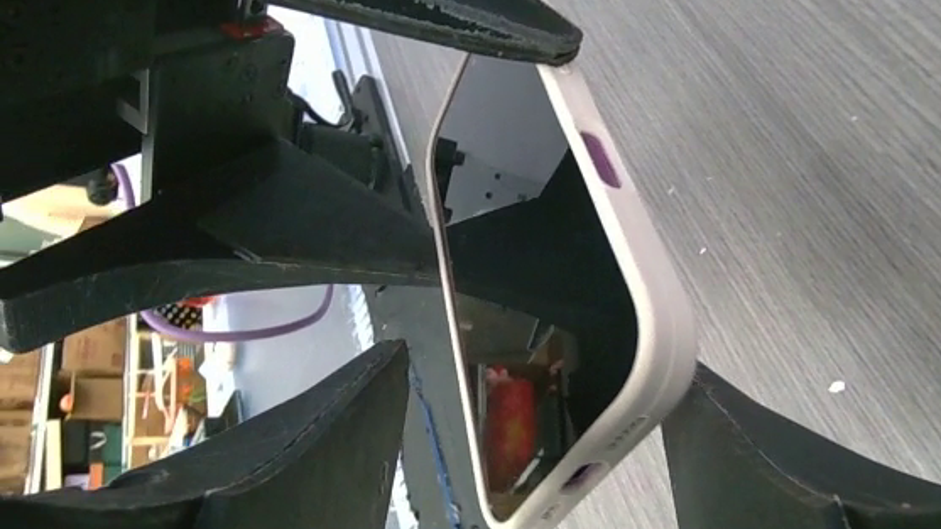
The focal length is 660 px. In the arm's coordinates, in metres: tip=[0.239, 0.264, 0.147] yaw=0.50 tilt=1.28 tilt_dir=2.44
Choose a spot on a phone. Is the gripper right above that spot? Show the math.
Phone: at (568, 305)
Where the gripper would land: (530, 363)
Gap right in the image ≈ 0.023 m
Gap up in the image ≈ 0.009 m
Image right, in the arm's axes = (cos(yaw), sin(yaw)) = (cos(0.50), sin(0.50)) = (0.878, 0.479)
Image up, in the arm's axes = (-sin(yaw), cos(yaw)) = (-0.479, 0.878)
Move = gap right * image right + gap up * image up = 0.023 * (0.878, 0.479) + 0.009 * (-0.479, 0.878) = (0.016, 0.019) m
New position = tip + move = (0.239, 0.264) + (0.016, 0.019) = (0.255, 0.283) m
Length of the move = sqrt(0.016^2 + 0.019^2) = 0.025 m
Lined up (within 0.02 m)? 0.025 >= 0.02, so no
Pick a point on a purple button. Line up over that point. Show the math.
Purple button: at (595, 147)
Where the gripper would land: (530, 363)
Gap right in the image ≈ 0.027 m
Gap up in the image ≈ 0.041 m
Image right, in the arm's axes = (cos(yaw), sin(yaw)) = (cos(0.50), sin(0.50)) = (0.878, 0.479)
Image up, in the arm's axes = (-sin(yaw), cos(yaw)) = (-0.479, 0.878)
Move = gap right * image right + gap up * image up = 0.027 * (0.878, 0.479) + 0.041 * (-0.479, 0.878) = (0.004, 0.049) m
New position = tip + move = (0.239, 0.264) + (0.004, 0.049) = (0.243, 0.313) m
Length of the move = sqrt(0.004^2 + 0.049^2) = 0.049 m
Lined up before moving (within 0.02 m)? 0.049 >= 0.02, so no
